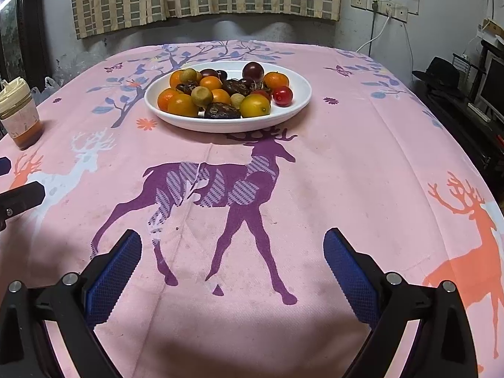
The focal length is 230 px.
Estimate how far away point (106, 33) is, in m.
1.022
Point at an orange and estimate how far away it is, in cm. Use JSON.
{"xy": [181, 104], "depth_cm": 26.7}
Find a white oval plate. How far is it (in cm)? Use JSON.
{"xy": [300, 87], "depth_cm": 33.6}
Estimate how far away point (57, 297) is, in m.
0.051
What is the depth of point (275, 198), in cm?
20.2
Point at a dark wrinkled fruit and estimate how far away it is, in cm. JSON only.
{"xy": [216, 109], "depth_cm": 25.8}
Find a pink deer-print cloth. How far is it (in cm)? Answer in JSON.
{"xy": [232, 291], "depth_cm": 14.0}
